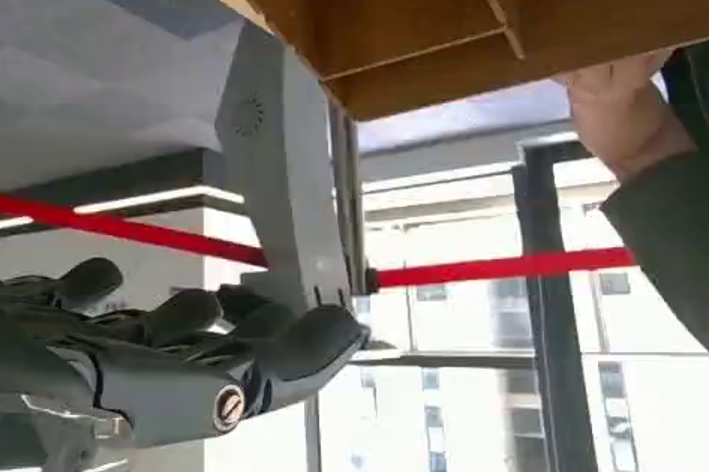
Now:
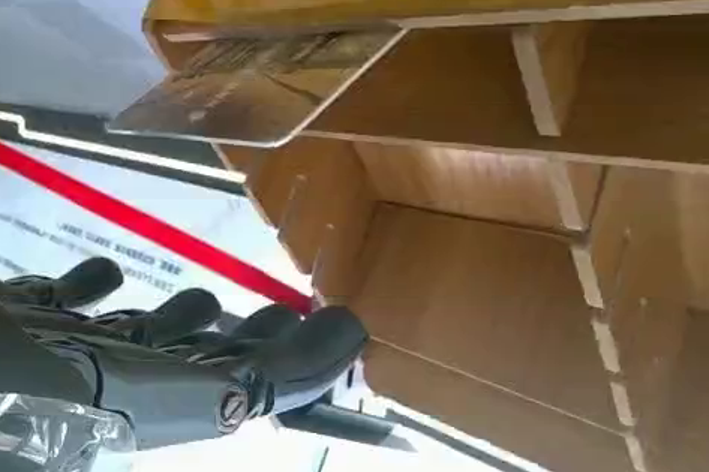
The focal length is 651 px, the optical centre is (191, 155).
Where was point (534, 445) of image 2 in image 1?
[464, 86]
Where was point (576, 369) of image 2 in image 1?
[467, 15]
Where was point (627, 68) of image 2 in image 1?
out of view
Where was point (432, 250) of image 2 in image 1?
[360, 5]
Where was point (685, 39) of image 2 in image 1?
out of view
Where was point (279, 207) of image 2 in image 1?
[259, 0]
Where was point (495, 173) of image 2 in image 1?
out of view
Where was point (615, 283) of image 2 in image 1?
out of view
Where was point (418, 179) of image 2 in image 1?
out of view
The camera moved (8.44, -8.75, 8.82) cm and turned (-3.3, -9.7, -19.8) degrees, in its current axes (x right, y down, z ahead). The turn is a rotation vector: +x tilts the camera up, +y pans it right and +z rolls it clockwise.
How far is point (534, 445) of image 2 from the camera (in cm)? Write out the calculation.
In image 1: (464, 86)
Lens distortion: small
Corrected for the turn = (464, 86) rotated by (3.3, 9.7, 19.8) degrees = (619, 167)
Parallax in y = 167 − 445 = -278 px
Pixels from centre = 167 − 155 = 12 px
Depth = (focal length × move down − pixels from centre × move ahead) ÷ parallax = (651 × (-8.75) − 12 × 8.82) ÷ (-278) = (-5696.25 − 105.84) ÷ (-278) = -5802.09 ÷ (-278) = 20.9 cm
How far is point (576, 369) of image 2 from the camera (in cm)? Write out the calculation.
In image 1: (467, 15)
Lens distortion: small
Corrected for the turn = (467, 15) rotated by (3.3, 9.7, 19.8) degrees = (653, 94)
Parallax in y = 94 − 369 = -275 px
Pixels from centre = 94 − 155 = -61 px
Depth = (focal length × move down − pixels from centre × move ahead) ÷ parallax = (651 × (-8.75) − (-61) × 8.82) ÷ (-275) = (-5696.25 − (-538.02)) ÷ (-275) = -5158.23 ÷ (-275) = 18.8 cm
